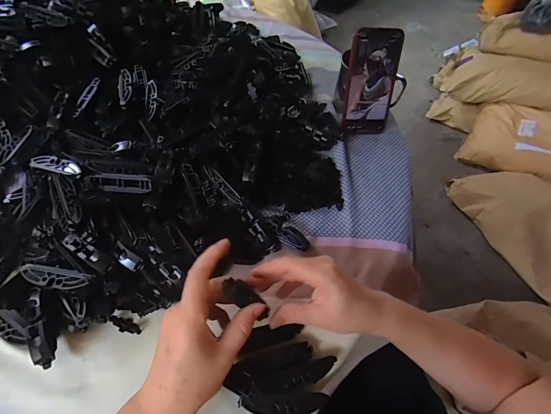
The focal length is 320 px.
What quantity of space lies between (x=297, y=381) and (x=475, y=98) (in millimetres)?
2044

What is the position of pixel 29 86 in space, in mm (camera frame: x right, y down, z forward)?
(-371, -181, 476)

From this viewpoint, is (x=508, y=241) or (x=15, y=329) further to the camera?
(x=508, y=241)

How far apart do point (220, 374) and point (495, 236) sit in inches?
59.89

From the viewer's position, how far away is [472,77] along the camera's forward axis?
170.5 cm

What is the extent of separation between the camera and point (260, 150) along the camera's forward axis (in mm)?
443

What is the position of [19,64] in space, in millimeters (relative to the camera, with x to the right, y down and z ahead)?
(-389, -216, 480)

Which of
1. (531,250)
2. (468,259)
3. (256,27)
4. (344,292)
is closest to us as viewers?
(344,292)

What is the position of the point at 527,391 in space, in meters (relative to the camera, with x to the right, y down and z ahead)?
(0.255, 0.186, 0.319)

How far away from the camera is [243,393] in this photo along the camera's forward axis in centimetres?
27.6

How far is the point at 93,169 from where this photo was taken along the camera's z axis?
0.364 meters

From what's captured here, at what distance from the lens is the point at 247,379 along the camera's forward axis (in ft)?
0.929

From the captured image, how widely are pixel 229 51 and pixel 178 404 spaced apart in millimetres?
520

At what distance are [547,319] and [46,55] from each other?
1.481m

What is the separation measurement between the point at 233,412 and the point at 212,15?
2.173ft

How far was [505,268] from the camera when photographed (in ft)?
4.470

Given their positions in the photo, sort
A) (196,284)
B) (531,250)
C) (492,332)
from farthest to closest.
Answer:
(531,250) > (492,332) > (196,284)

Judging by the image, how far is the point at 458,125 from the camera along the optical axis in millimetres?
2097

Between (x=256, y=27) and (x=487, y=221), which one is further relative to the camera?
(x=487, y=221)

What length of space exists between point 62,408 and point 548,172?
2.296 metres

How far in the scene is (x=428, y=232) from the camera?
1509 millimetres

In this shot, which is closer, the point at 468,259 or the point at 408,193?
the point at 408,193

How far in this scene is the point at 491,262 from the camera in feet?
4.543
